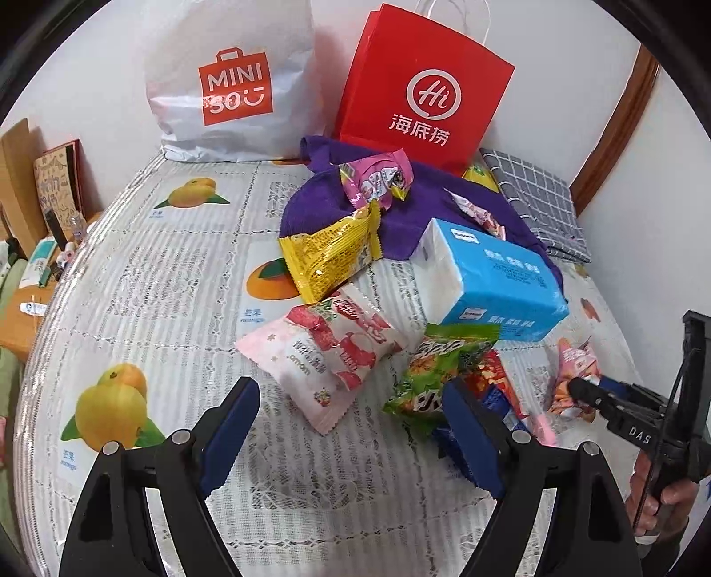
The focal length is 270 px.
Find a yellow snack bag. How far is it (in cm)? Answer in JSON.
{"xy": [331, 253], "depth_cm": 19.1}
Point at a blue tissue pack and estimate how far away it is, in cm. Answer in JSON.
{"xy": [489, 280], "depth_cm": 18.8}
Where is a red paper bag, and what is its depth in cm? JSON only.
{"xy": [422, 89], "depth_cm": 28.3}
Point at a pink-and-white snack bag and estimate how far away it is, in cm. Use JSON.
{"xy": [329, 355], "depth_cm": 15.7}
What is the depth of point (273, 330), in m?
0.168
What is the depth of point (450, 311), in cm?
19.2
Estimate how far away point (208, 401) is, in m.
0.139
